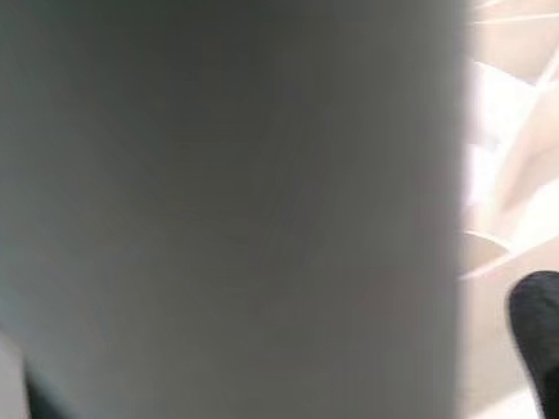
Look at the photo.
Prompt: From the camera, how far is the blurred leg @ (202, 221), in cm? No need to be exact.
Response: The camera is separated from the blurred leg @ (202, 221) by 5 cm.

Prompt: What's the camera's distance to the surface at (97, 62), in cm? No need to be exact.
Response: Along the camera's viewing axis, the surface at (97, 62) is 5 cm out.

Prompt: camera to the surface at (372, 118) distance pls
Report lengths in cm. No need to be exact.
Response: The depth of the surface at (372, 118) is 6 cm.

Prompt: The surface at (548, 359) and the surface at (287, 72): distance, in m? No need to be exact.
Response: The distance from the surface at (548, 359) to the surface at (287, 72) is 0.06 m.

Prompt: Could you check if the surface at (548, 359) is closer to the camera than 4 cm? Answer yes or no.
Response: no

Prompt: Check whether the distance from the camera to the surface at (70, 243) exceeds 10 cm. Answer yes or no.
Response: no

